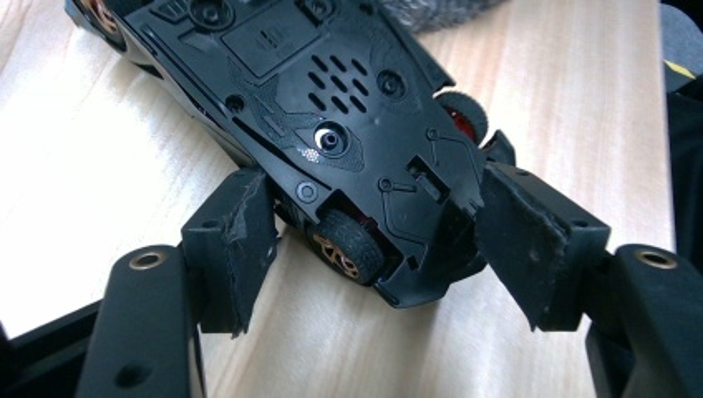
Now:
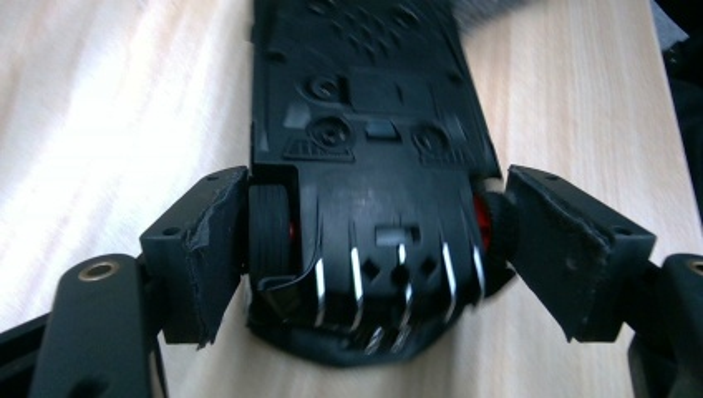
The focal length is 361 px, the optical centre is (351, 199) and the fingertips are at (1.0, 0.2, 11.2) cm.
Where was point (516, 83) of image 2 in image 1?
[504, 75]
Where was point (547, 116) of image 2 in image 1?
[532, 110]
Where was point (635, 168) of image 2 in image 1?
[614, 169]
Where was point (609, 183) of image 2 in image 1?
[584, 181]
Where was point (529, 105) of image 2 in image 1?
[515, 97]
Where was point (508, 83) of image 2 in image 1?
[496, 74]
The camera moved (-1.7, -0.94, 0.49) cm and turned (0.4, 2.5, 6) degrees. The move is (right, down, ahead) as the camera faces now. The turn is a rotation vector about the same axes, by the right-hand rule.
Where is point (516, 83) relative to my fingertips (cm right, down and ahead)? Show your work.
Match in image 1: (504, 75)
Lens distortion: small
Without the rotation = (504, 75) rotated by (-0.4, -2.5, -6) degrees = (472, 66)
Shift in x = 472 - 516 = -44 px
Pixels from centre = 472 - 351 = 121 px
Depth = (focal length * move right - pixels from centre * move ahead) / shift = (361 * (-1.7) - 121 * 0.49) / (-44) = (-613.7 - 59.29) / (-44) = -672.99 / (-44) = 15.3 cm
Right of the camera = (x - centre x) * depth / focal length = (516 - 351) * 15.3 / 361 = 7.0 cm
Down from the camera = (y - centre y) * depth / focal length = (83 - 199) * 15.3 / 361 = -4.9 cm
Offset = (right, down, depth) - fingertips = (7.0, -4.9, 15.3) - (1.0, 0.2, 11.2) = (6.0, -5.1, 4.1) cm
Between the fingers? no
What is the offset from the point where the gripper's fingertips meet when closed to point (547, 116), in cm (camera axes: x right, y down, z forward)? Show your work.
Match in image 1: (532, 110)
Lens distortion: small
Without the rotation = (532, 110) rotated by (-0.4, -2.5, -6) degrees = (503, 97)
Shift in x = 503 - 547 = -44 px
Pixels from centre = 503 - 351 = 152 px
Depth = (focal length * move right - pixels from centre * move ahead) / shift = (361 * (-1.7) - 152 * 0.49) / (-44) = (-613.7 - 74.48) / (-44) = -688.18 / (-44) = 15.6 cm
Right of the camera = (x - centre x) * depth / focal length = (547 - 351) * 15.6 / 361 = 8.5 cm
Down from the camera = (y - centre y) * depth / focal length = (116 - 199) * 15.6 / 361 = -3.6 cm
Offset = (right, down, depth) - fingertips = (8.5, -3.6, 15.6) - (1.0, 0.2, 11.2) = (7.5, -3.8, 4.4) cm
Between the fingers? no
